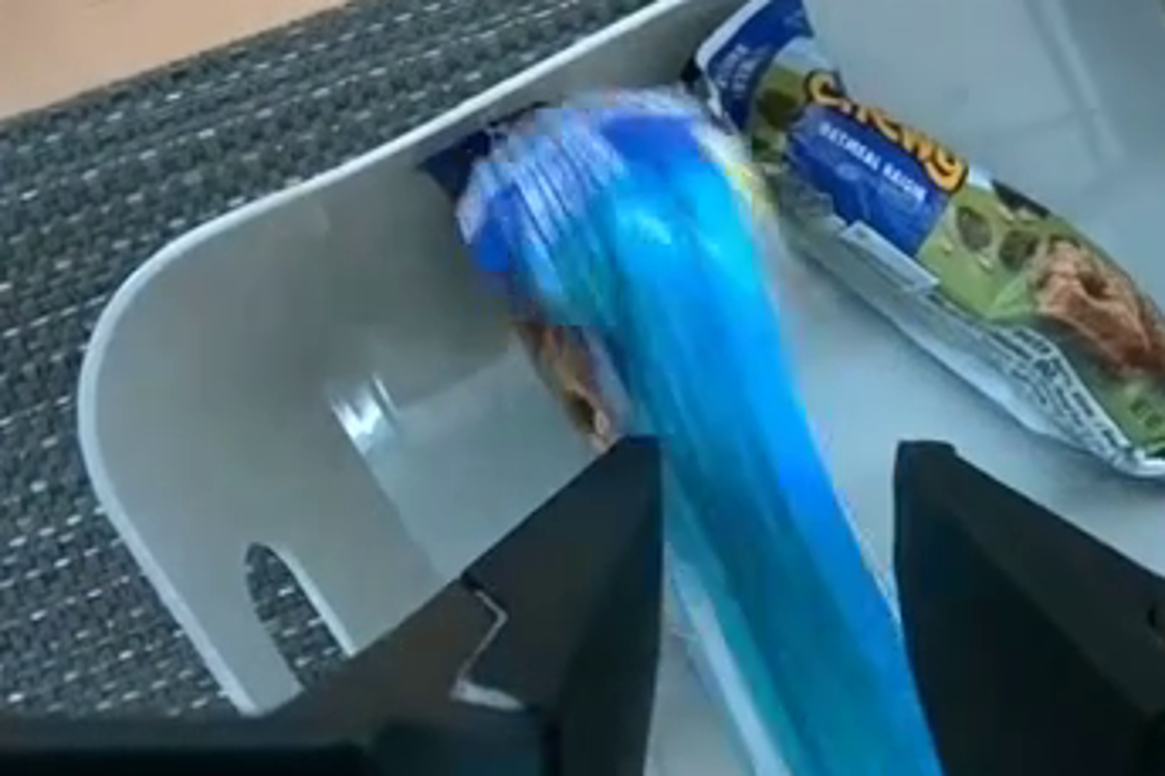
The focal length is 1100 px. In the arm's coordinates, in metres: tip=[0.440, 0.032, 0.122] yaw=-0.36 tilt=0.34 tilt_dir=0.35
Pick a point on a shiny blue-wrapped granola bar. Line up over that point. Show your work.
Shiny blue-wrapped granola bar: pixel (699, 394)
Going straight down, the gripper lands at: (715, 430)
Error right in the picture ≈ -0.001 m
Error up in the picture ≈ 0.004 m
Picture right, in the arm's axes = (cos(yaw), sin(yaw)) = (cos(-0.36), sin(-0.36)) = (0.936, -0.352)
Picture up, in the arm's axes = (-sin(yaw), cos(yaw)) = (0.352, 0.936)
Move = error right × picture right + error up × picture up = -0.001 × (0.936, -0.352) + 0.004 × (0.352, 0.936) = (0.000, 0.004) m
New position = tip + move = (0.440, 0.032) + (0.000, 0.004) = (0.440, 0.036) m
Length of the move = √(0.000² + 0.004²) = 0.004 m
Lined up to begin with (within 0.02 m)? 0.004 < 0.02, so yes
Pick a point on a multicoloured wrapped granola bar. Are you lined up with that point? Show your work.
Multicoloured wrapped granola bar: pixel (983, 272)
Going straight down, the gripper lands at: (715, 430)
Error right in the picture ≈ 0.063 m
Error up in the picture ≈ 0.012 m
Picture right, in the arm's axes = (cos(yaw), sin(yaw)) = (cos(-0.36), sin(-0.36)) = (0.936, -0.352)
Picture up, in the arm's axes = (-sin(yaw), cos(yaw)) = (0.352, 0.936)
Move = error right × picture right + error up × picture up = 0.063 × (0.936, -0.352) + 0.012 × (0.352, 0.936) = (0.063, -0.011) m
New position = tip + move = (0.440, 0.032) + (0.063, -0.011) = (0.503, 0.021) m
Length of the move = √(0.063² + (-0.011)²) = 0.064 m
Lined up (within 0.02 m)? 0.064 ≥ 0.02, so no
